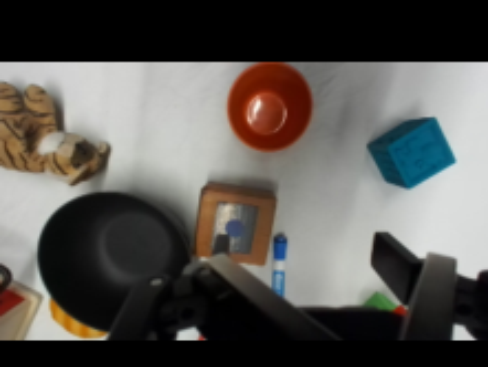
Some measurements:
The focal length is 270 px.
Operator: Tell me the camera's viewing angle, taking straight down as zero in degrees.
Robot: 8°.
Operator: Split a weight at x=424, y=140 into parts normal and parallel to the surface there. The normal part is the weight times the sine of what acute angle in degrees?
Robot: 86°.
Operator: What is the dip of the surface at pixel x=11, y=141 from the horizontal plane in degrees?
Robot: 20°.
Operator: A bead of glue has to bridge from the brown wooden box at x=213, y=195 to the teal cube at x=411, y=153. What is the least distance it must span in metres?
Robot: 0.12m.
